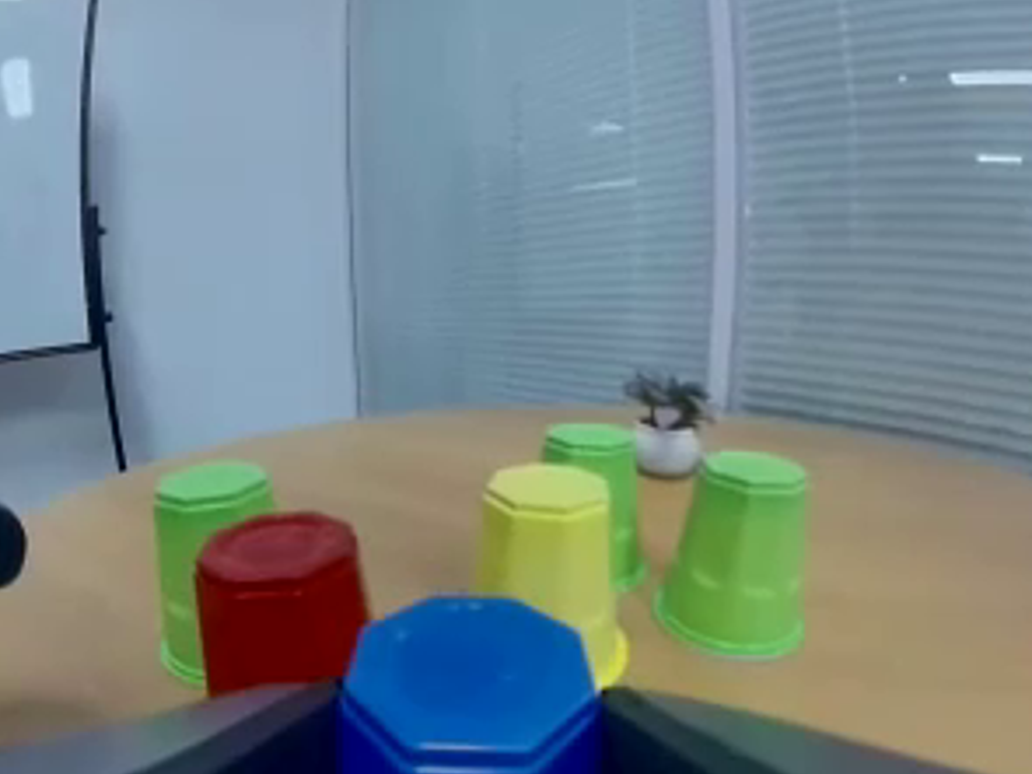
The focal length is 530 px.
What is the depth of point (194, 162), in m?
1.312
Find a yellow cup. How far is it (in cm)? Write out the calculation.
Position in the image: (543, 558)
Endpoints: (480, 586), (609, 571)
Size in the image = √((609 − 480)² + (586 − 571)²) = 130 px
True size ≈ 4.8 cm
Distance = focal length × true size ÷ size in the image = 530 × 4.8 ÷ 130 = 19.6 cm
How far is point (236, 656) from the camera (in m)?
0.130
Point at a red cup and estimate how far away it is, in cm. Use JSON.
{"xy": [278, 583], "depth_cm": 12.9}
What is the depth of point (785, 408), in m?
0.686
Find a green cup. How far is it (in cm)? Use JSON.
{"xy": [729, 593], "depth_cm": 20.6}
